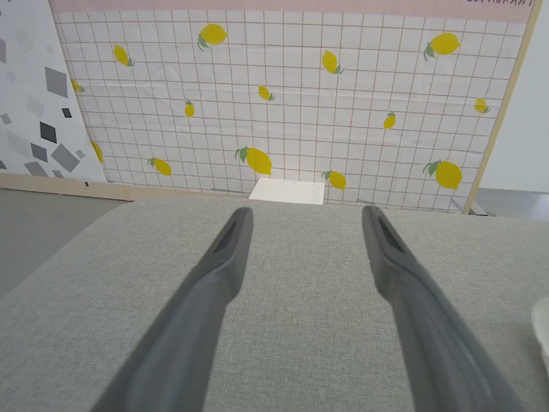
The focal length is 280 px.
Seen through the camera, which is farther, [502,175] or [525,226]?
[502,175]

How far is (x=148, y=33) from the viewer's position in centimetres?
77.8

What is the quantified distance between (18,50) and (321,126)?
0.963 metres

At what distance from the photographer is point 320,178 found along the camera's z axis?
0.921 metres

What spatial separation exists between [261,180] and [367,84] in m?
0.442

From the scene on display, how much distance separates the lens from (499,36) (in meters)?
0.621

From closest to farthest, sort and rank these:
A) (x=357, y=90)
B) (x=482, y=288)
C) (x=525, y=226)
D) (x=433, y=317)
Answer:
(x=433, y=317), (x=482, y=288), (x=525, y=226), (x=357, y=90)

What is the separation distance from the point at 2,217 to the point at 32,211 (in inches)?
3.82

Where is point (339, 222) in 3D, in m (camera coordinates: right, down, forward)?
(0.085, 0.021, 0.363)

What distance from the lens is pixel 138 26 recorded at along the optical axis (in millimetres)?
772

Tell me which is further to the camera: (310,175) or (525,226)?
(310,175)

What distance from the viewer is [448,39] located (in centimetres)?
64.8

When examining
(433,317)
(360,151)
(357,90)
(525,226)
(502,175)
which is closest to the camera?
(433,317)

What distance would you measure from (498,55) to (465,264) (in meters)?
0.682

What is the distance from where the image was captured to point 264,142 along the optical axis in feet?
2.925

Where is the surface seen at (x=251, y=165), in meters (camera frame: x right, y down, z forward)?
(-0.076, -0.139, 0.944)

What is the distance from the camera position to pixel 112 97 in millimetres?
904

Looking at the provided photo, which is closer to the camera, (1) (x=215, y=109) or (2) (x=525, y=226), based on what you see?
(2) (x=525, y=226)

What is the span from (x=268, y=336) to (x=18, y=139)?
51.62 inches

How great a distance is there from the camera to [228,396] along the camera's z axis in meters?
0.190

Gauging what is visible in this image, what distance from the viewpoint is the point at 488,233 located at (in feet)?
1.070

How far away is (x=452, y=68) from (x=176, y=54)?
753 millimetres

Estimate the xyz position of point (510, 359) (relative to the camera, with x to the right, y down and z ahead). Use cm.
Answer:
(17.6, 11.5, 19.3)
